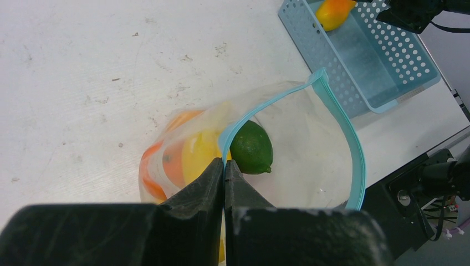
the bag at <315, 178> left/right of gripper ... right
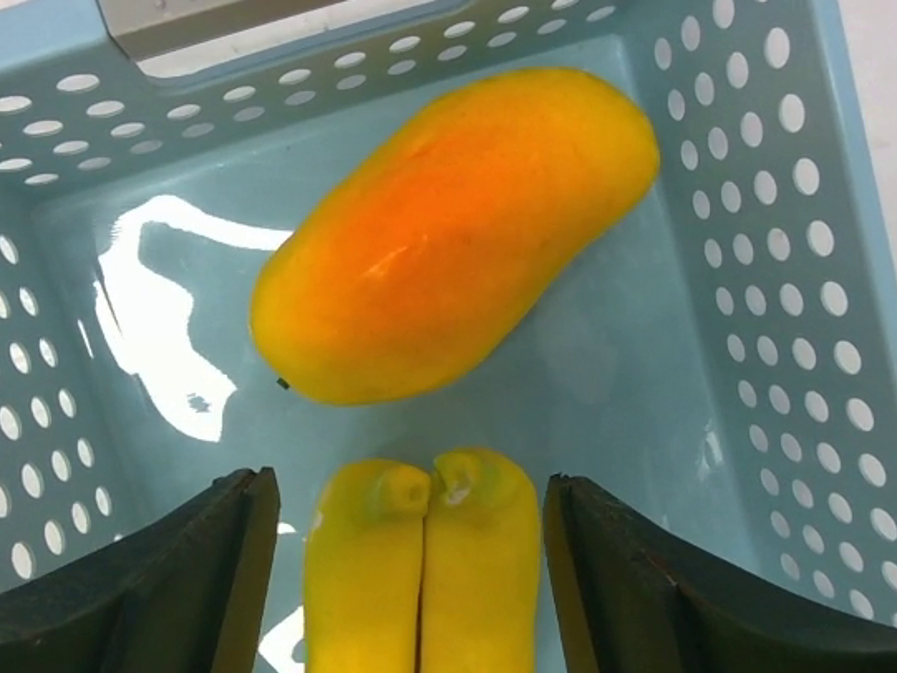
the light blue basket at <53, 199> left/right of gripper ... left
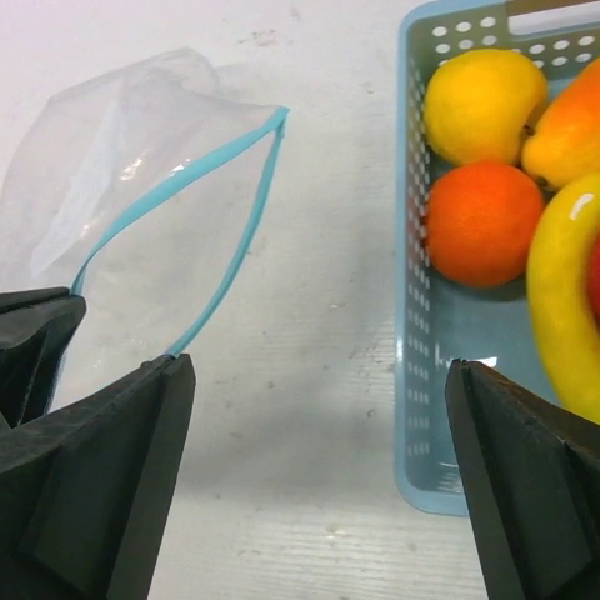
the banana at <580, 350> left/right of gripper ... right
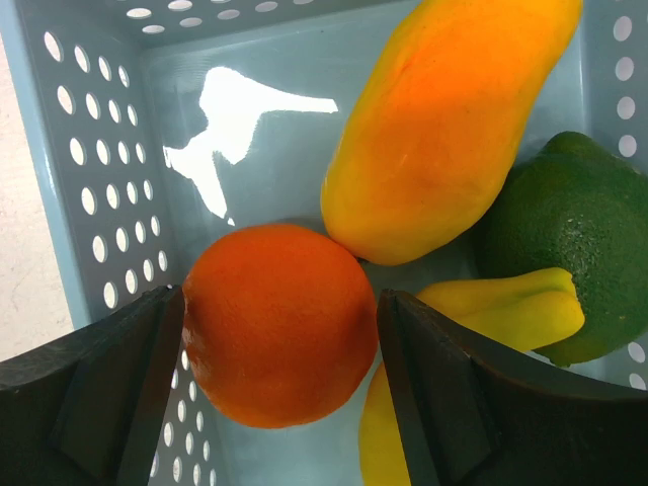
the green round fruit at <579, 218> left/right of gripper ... right
